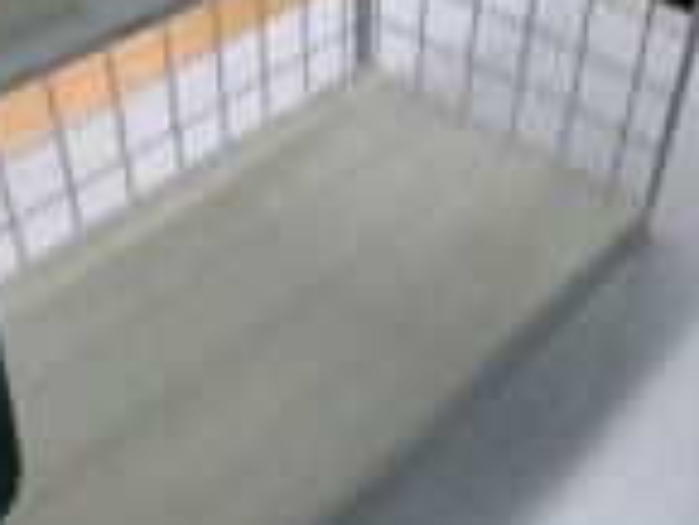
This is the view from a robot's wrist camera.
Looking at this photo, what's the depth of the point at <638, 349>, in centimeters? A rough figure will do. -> Estimated at 38cm.
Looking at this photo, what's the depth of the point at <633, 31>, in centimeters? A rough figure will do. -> Estimated at 54cm.
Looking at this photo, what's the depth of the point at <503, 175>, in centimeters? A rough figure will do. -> Estimated at 43cm.
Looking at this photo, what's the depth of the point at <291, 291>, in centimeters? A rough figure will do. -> Estimated at 38cm.
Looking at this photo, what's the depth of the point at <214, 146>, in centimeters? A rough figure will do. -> Estimated at 45cm.
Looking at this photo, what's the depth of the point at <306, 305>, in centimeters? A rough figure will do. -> Estimated at 37cm.
